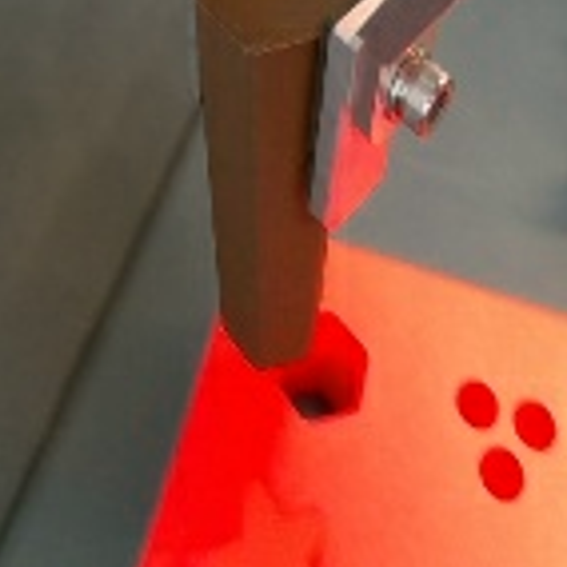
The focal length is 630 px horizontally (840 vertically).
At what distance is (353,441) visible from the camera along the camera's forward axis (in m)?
0.223

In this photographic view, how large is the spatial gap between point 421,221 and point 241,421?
0.495 feet

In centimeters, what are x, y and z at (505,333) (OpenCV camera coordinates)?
(8.4, 1.4, 24.5)

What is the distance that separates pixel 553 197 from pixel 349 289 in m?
0.154

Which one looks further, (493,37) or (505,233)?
(493,37)

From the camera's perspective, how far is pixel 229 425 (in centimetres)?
22.2

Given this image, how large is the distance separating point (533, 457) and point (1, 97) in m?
0.237

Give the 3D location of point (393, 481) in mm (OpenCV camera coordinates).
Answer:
(37, 50, 217)

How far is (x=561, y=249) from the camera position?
32.8cm

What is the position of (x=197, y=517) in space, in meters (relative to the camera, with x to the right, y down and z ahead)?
(-0.029, 0.058, 0.208)

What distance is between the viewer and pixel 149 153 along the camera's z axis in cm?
32.1

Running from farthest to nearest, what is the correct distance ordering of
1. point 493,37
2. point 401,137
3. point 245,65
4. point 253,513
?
1. point 493,37
2. point 401,137
3. point 253,513
4. point 245,65

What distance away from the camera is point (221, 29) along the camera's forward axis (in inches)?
4.47

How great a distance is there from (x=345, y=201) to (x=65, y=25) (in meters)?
0.212

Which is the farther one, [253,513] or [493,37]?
[493,37]

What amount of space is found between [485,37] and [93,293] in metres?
0.269

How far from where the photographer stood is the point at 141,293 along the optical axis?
303 mm

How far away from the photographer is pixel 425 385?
0.765 feet

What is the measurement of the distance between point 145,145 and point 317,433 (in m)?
0.158

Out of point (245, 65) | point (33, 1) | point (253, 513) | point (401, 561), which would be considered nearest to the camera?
point (245, 65)

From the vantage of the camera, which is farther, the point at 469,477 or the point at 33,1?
the point at 33,1

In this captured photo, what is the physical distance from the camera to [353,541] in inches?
8.18

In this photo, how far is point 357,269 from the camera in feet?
0.835
